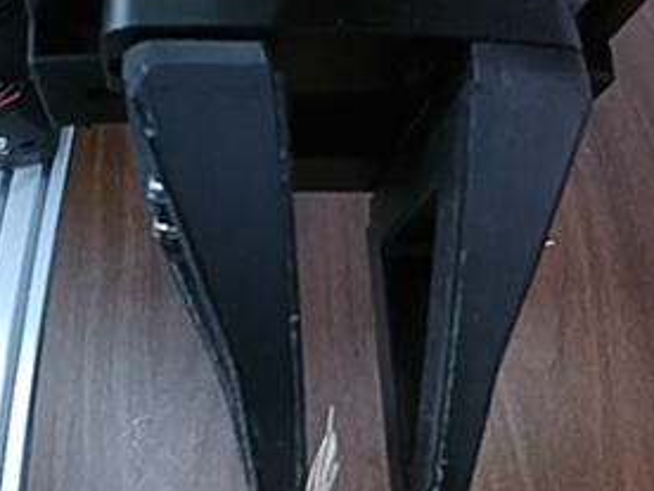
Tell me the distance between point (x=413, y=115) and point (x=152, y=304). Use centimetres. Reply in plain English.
The actual distance between point (x=413, y=115) and point (x=152, y=304) is close to 32.4 cm.
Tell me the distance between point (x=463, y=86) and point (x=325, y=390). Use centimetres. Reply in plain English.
The actual distance between point (x=463, y=86) and point (x=325, y=390) is close to 29.6 cm.
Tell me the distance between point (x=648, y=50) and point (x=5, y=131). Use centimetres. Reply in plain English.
The actual distance between point (x=648, y=50) and point (x=5, y=131) is close to 44.3 cm.
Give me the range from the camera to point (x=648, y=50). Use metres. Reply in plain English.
The distance between the lens and point (x=648, y=50) is 0.506 m.
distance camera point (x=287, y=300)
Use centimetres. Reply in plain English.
From the viewpoint of this photo, point (x=287, y=300) is 11.0 cm away.
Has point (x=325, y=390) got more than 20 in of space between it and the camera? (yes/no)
no
